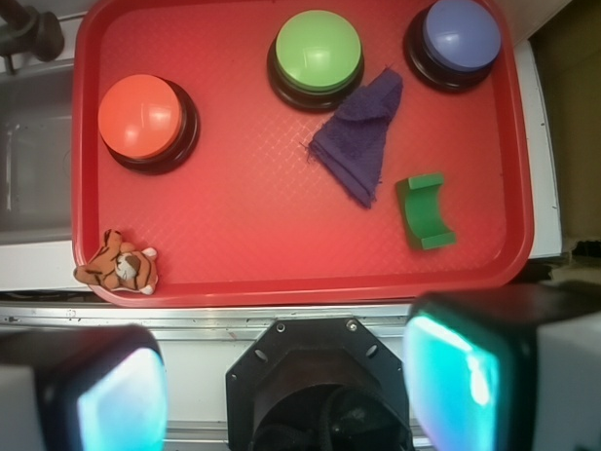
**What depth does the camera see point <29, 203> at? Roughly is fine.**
The camera depth at point <29, 203> is 11 inches.

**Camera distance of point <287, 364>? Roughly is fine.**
The camera sees point <287, 364> at a depth of 10 inches.

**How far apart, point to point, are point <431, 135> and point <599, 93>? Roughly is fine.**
The real-world distance between point <431, 135> and point <599, 93> is approximately 6 inches.

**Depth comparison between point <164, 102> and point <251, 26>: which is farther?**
In terms of distance to the camera, between point <164, 102> and point <251, 26> the larger belongs to point <251, 26>.

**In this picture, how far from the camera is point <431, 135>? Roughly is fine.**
Point <431, 135> lies at roughly 12 inches from the camera.

